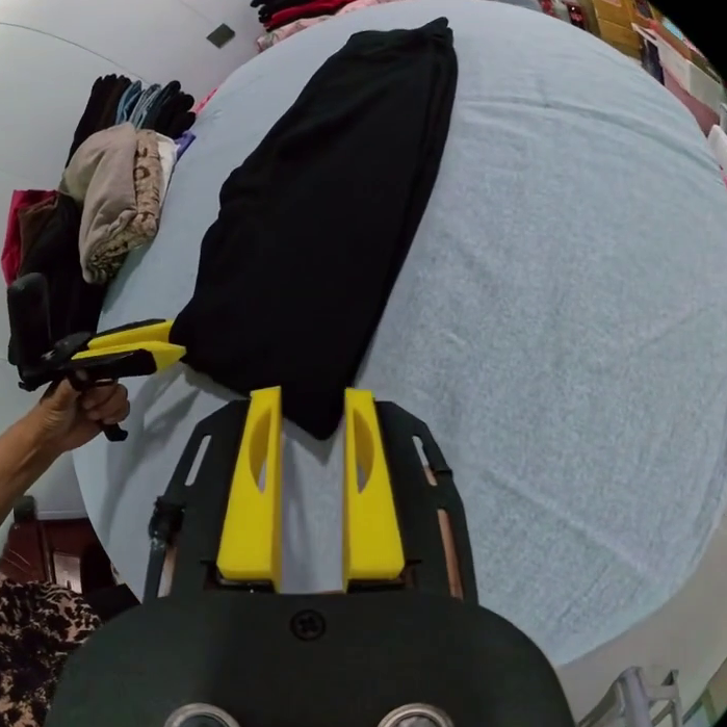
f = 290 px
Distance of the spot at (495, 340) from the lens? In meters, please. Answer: 0.187
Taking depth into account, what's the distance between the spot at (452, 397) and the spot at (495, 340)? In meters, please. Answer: 0.047
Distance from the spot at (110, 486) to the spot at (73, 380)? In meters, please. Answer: 0.322
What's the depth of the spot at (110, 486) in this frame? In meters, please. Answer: 0.371
